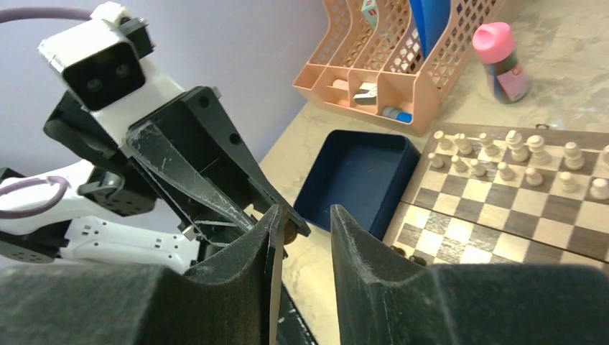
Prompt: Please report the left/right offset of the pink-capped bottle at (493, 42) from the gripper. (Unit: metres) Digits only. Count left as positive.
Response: -0.225

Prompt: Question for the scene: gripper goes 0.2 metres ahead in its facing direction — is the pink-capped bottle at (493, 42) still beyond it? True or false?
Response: True

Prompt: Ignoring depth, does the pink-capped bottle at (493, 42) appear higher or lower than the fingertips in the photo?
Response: Higher

